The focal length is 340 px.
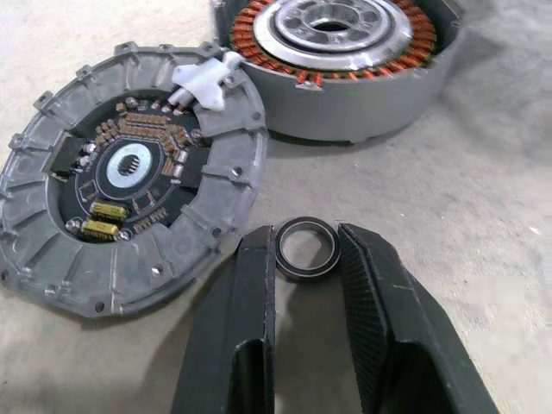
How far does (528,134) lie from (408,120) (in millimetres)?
48

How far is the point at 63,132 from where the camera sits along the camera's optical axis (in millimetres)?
115

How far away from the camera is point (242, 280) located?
75 mm

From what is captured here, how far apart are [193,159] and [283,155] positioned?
0.04 m

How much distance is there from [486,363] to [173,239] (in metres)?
0.09

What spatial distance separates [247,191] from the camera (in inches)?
3.62

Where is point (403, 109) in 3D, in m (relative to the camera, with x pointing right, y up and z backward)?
(0.042, 0.034, -0.113)

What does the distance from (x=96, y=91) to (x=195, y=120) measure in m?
0.04

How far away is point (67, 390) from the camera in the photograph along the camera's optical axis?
3.33 inches

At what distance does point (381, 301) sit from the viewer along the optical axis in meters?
0.07

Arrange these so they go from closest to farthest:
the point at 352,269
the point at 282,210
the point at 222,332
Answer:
the point at 222,332 < the point at 352,269 < the point at 282,210

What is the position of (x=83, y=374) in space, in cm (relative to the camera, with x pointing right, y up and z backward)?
(-4.9, -4.1, -8.6)

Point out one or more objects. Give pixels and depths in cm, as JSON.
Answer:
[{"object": "lid", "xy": [130, 168], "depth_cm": 10.6}]

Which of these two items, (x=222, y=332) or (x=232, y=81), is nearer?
(x=222, y=332)

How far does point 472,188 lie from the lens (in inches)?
4.44

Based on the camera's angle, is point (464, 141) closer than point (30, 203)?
No

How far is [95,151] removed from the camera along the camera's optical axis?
11.2 cm

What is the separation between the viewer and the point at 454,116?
0.13 m
